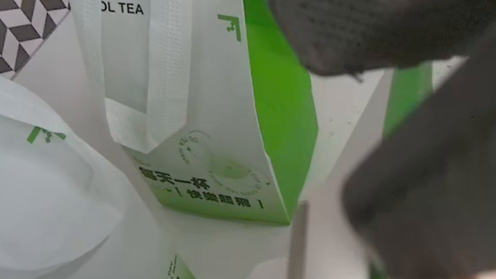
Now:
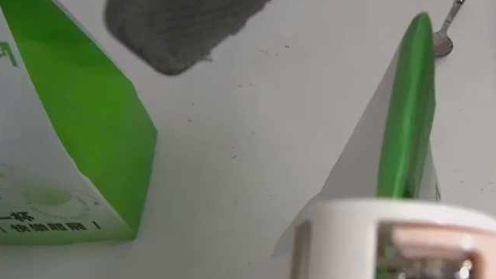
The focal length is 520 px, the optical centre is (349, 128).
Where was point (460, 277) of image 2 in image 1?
moved
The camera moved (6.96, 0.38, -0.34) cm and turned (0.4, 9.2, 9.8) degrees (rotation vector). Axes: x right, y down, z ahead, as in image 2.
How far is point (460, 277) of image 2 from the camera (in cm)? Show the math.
Same point in image 1: it moved, so can't triangulate
Estimated depth ≈ 6.1 cm
